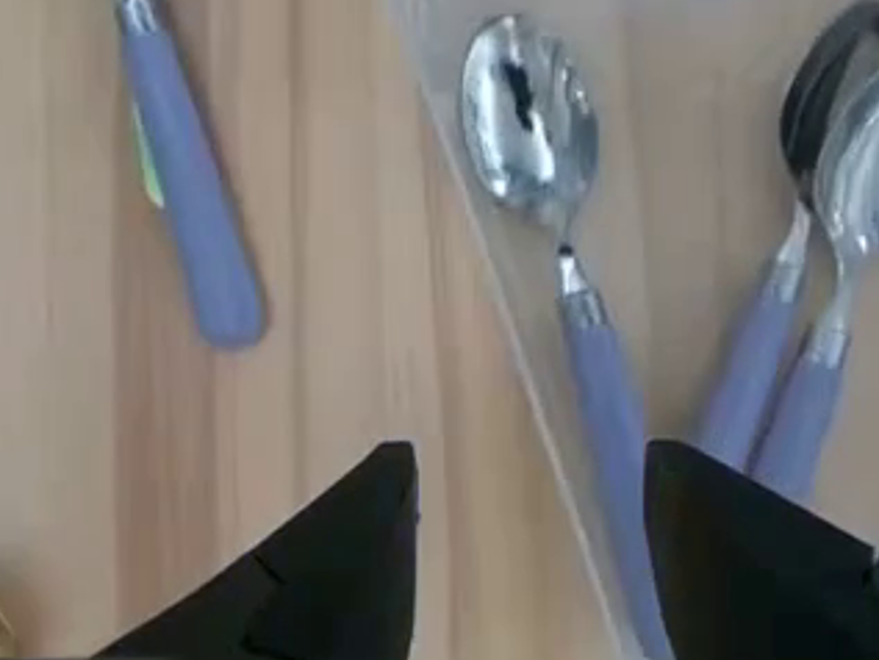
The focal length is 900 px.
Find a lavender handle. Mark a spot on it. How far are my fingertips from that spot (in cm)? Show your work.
Where the fingertips would meet: at (546, 470), depth ~ 10.9 cm
Lavender handle: at (198, 203), depth ~ 23.7 cm
Forward = object depth - fingertip depth = 23.7 - 10.9 = 12.8 cm
Right of the fingertips ~ -8.0 cm
Down from the fingertips ~ -4.9 cm
Straight-line distance = sqrt(forward**2 + right**2 + down**2) = sqrt(12.8**2 + (-8.0)**2 + (-4.9)**2) = 15.9 cm
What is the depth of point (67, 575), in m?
0.238
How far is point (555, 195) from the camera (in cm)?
23.1
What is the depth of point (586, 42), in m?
0.248
